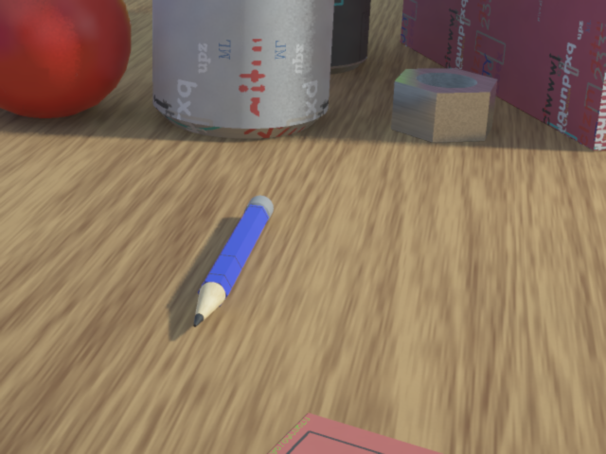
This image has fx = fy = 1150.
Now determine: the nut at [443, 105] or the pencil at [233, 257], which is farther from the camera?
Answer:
nut
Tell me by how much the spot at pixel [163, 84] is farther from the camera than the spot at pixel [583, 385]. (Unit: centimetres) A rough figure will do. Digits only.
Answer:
17
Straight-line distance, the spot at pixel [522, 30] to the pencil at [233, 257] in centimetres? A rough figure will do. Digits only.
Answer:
23
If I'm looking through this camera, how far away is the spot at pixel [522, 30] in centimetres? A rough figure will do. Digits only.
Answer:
50
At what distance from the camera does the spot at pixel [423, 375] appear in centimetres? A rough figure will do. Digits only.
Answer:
28
